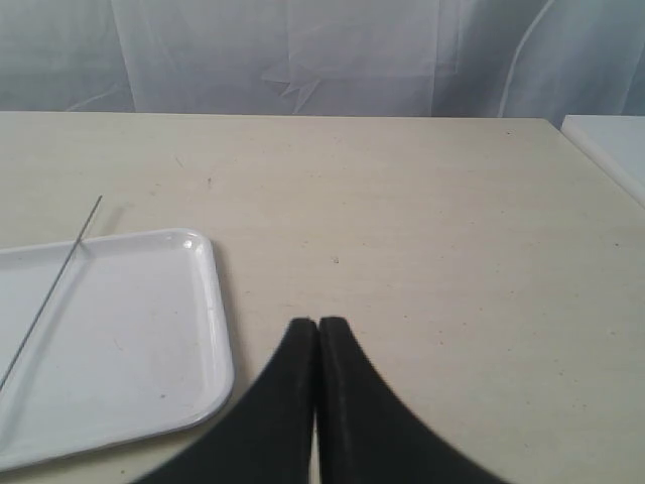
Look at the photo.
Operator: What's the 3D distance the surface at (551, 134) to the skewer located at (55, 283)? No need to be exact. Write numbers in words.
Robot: Fifty-eight centimetres
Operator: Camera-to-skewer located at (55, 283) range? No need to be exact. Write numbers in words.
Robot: Thirty-eight centimetres
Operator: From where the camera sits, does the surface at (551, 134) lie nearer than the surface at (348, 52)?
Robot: Yes
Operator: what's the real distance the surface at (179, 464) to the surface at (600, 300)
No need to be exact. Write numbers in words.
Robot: Forty centimetres
